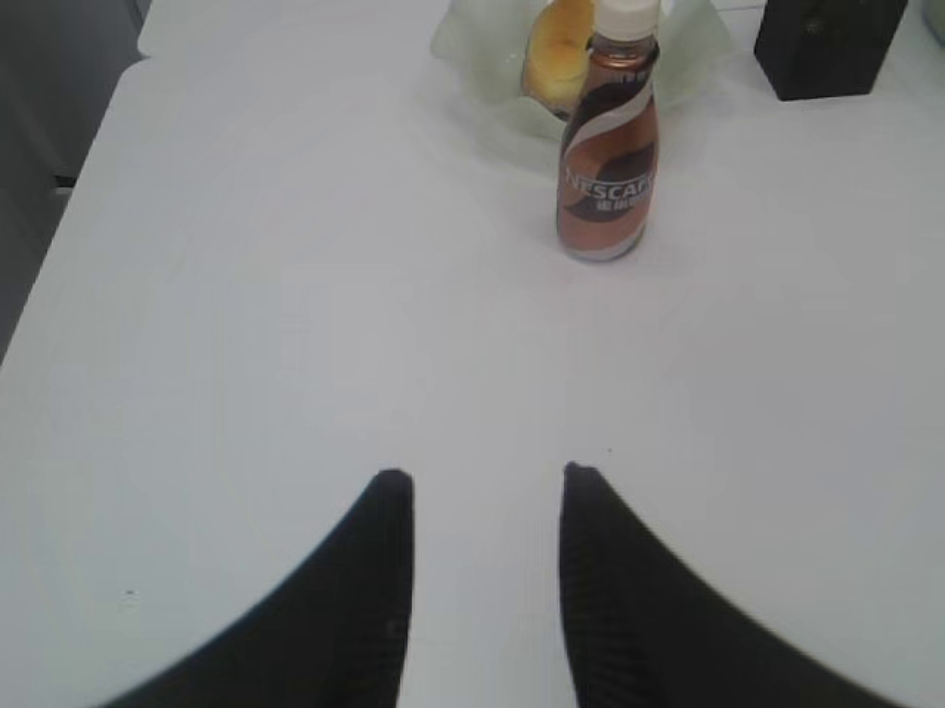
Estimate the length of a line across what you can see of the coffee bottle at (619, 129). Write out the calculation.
Actual size ≈ 5.0 cm
Edge pixels: (568, 124), (658, 134)
Apparent size = √((658 − 568)² + (134 − 124)²) = 91 px
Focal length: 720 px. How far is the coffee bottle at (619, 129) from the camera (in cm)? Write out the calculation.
Distance from the camera = focal length × actual size ÷ apparent size = 720 × 5.0 ÷ 91 = 39.6 cm
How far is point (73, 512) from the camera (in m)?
0.38
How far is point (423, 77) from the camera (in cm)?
61.3
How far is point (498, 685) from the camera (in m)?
0.32
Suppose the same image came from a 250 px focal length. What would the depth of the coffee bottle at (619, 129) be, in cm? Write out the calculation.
Distance from the camera = focal length × actual size ÷ apparent size = 250 × 5.0 ÷ 91 = 13.7 cm
